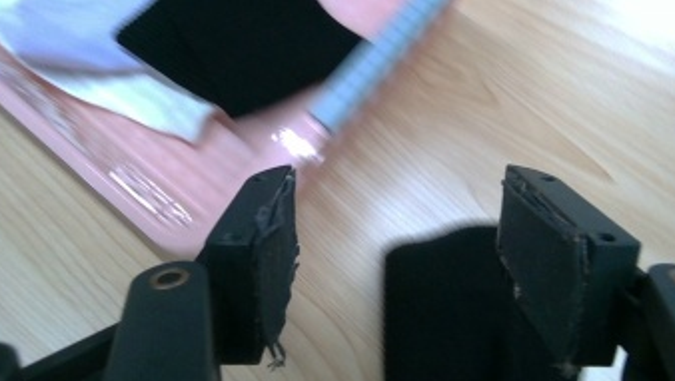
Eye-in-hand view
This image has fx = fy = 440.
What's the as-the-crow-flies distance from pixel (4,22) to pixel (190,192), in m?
0.144m
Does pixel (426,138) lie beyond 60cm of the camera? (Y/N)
N
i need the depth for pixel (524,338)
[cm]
20.6cm
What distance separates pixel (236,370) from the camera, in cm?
21.4cm
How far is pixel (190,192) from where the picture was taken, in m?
0.239m
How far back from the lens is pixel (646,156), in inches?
8.8in
